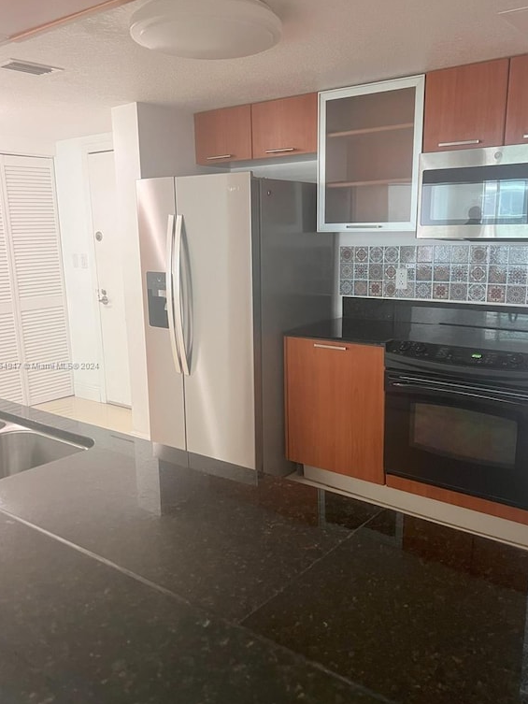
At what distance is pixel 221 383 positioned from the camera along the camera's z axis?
325 cm

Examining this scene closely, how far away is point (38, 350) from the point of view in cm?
501

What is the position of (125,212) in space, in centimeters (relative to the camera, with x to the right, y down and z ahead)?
(-85, -86, 377)

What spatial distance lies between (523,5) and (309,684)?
2.11 m

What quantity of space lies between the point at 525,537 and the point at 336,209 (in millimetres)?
1848

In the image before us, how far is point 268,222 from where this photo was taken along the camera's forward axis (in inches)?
121

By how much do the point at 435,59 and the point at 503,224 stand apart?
757mm

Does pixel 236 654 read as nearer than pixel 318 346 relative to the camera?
Yes

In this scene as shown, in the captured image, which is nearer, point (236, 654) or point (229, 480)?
point (236, 654)

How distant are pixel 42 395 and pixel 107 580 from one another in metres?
4.48

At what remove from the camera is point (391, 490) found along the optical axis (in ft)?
9.89

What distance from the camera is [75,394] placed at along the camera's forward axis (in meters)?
5.28

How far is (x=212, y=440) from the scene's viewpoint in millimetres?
3345

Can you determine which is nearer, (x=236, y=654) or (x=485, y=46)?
(x=236, y=654)

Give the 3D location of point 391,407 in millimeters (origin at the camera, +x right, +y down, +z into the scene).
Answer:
(608, 264, 2884)

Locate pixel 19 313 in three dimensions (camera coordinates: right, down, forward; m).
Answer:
(-1.93, -0.30, 4.82)

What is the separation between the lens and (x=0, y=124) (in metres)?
4.15

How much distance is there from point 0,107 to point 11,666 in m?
3.59

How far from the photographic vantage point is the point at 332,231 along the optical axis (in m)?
3.26

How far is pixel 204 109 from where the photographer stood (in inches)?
144

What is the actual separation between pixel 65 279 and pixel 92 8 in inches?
181

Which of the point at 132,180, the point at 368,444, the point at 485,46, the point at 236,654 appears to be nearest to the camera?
the point at 236,654

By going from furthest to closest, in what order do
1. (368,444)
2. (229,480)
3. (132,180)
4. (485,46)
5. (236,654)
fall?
(132,180) → (368,444) → (485,46) → (229,480) → (236,654)
